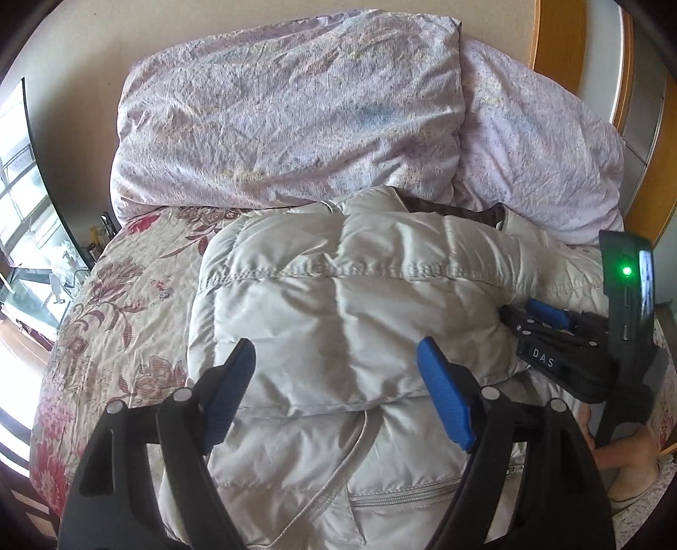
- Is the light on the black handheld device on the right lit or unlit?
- lit
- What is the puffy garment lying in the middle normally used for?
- keeping warm in cold weather
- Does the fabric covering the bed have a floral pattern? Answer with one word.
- Yes
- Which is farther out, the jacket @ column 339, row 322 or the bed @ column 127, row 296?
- the bed
